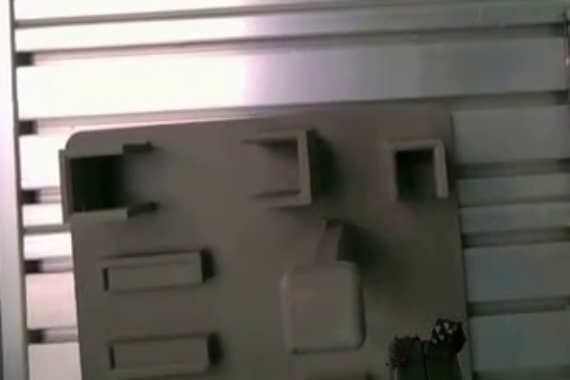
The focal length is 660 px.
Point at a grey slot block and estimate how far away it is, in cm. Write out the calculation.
Location: (168, 271)
Opposite edges: (103, 276), (202, 268)
Size in pixels = sqrt((202 - 103)**2 + (276 - 268)**2) = 99 px
Real size ~ 5.5 cm
Distance from the camera = focal length * real size / size in pixels = 660 * 5.5 / 99 = 36.7 cm
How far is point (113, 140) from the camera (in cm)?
35.2
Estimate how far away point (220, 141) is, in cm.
37.2
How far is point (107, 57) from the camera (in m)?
0.379
